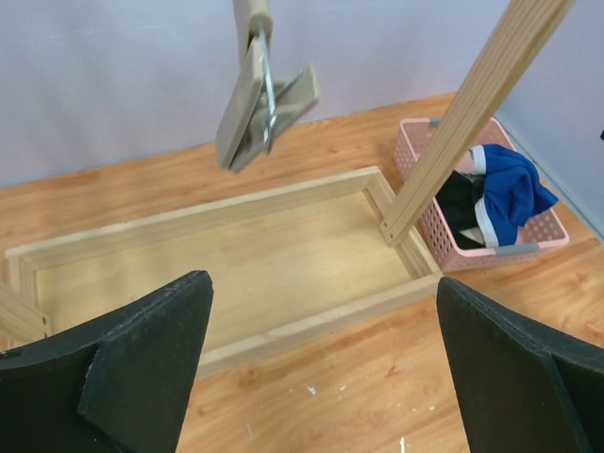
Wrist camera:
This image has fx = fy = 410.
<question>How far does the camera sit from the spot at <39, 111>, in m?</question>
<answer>About 0.591 m.</answer>
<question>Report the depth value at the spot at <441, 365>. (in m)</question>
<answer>About 0.577 m.</answer>
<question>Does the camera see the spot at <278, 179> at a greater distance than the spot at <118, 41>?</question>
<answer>Yes.</answer>
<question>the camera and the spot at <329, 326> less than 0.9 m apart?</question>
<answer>Yes.</answer>
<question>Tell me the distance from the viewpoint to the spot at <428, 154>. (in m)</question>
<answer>About 0.519 m.</answer>
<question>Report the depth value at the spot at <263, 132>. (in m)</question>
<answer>About 0.156 m.</answer>
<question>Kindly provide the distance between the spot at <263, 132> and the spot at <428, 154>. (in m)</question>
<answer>About 0.408 m.</answer>
